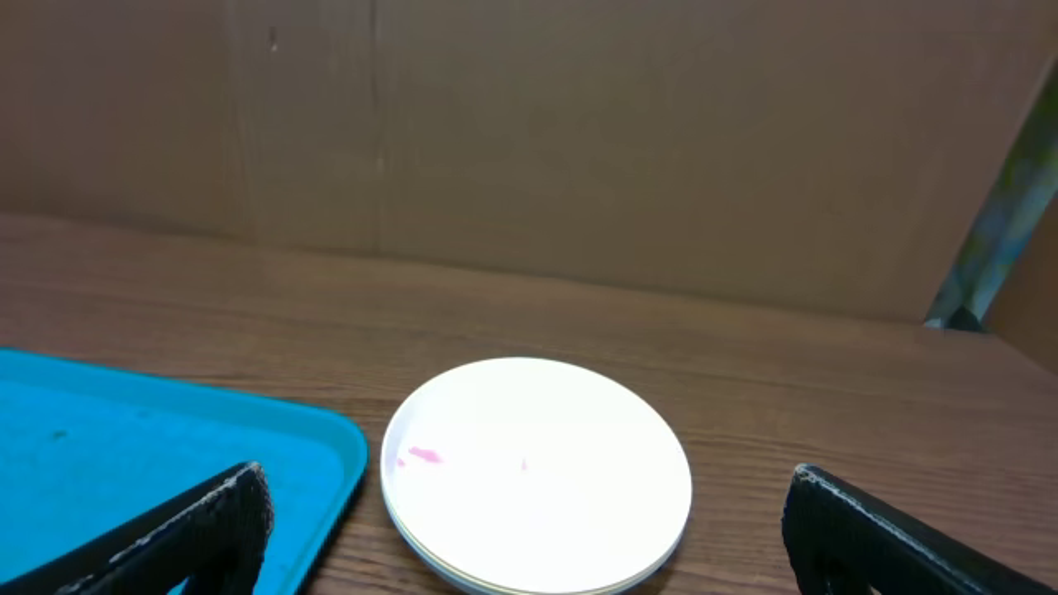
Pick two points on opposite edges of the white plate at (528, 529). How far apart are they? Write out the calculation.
Actual size ≈ 18.0 cm
Opposite edges: (381, 476), (690, 476)
Apparent size = 690 - 381 = 309 px
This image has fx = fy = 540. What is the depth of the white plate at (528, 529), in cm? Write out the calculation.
Depth = focal length · actual size / apparent size = 540 · 18.0 / 309 = 31.5 cm
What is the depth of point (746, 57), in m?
0.50
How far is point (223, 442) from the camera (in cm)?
33.9
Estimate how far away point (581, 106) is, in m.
0.54
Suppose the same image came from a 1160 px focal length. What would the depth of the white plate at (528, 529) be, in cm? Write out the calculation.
Depth = focal length · actual size / apparent size = 1160 · 18.0 / 309 = 67.6 cm
